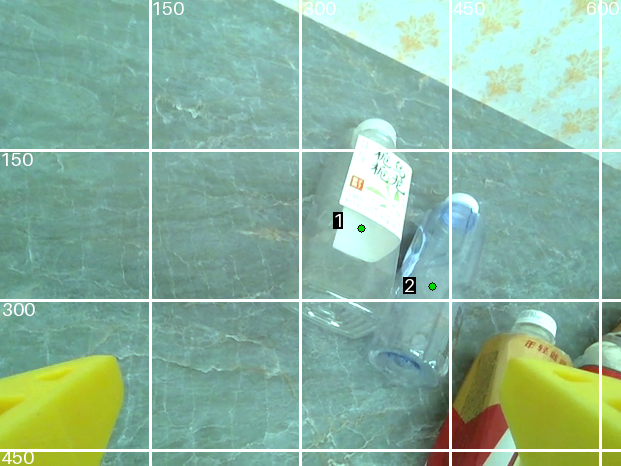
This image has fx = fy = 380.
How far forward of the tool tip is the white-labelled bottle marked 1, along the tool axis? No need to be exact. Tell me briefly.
Close to 17 centimeters.
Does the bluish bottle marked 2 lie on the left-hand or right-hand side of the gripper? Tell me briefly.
My answer: right.
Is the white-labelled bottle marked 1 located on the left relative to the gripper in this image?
no
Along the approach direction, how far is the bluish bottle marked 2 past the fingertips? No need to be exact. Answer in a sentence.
I'd say 16 centimeters.
